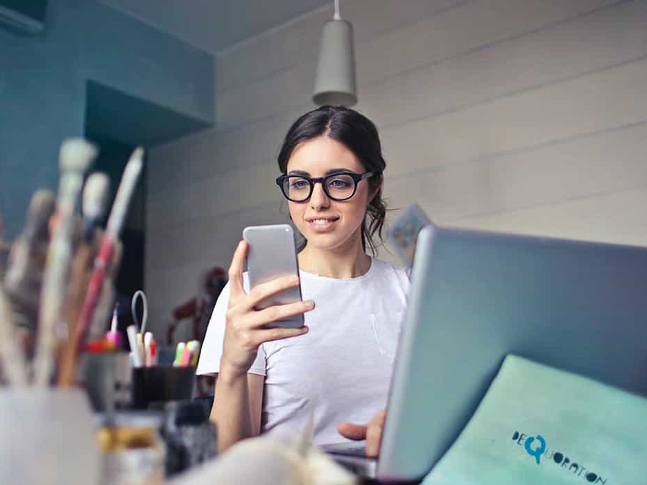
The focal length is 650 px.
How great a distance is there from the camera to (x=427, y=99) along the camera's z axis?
3.08 meters

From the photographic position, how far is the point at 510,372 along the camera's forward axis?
70cm

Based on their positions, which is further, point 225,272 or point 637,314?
point 225,272

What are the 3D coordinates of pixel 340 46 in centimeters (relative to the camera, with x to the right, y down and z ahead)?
(7, -77, 256)

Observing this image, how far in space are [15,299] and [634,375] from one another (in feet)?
2.53

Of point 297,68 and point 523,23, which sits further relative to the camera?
point 297,68

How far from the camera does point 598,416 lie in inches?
26.6

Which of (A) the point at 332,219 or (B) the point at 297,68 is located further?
(B) the point at 297,68

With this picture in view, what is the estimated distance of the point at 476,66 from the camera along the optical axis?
9.64 ft

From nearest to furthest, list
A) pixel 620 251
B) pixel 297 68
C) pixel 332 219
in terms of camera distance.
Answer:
pixel 620 251
pixel 332 219
pixel 297 68

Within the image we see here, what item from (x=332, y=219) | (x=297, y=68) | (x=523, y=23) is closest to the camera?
(x=332, y=219)

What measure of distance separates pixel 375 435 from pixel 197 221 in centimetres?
330

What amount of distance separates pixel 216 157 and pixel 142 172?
0.62 metres

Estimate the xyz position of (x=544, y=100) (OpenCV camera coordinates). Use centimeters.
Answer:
(92, -59, 272)

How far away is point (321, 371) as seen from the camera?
55.1 inches

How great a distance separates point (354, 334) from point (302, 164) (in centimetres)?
40

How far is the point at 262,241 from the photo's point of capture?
1042 millimetres

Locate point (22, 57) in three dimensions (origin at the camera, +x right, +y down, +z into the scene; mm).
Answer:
(-1444, -890, 3064)

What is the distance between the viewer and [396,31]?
3.25 metres

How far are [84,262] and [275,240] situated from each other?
56 centimetres

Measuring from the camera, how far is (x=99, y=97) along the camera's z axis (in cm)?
354

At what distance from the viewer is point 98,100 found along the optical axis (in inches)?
141

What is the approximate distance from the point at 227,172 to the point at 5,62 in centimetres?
134
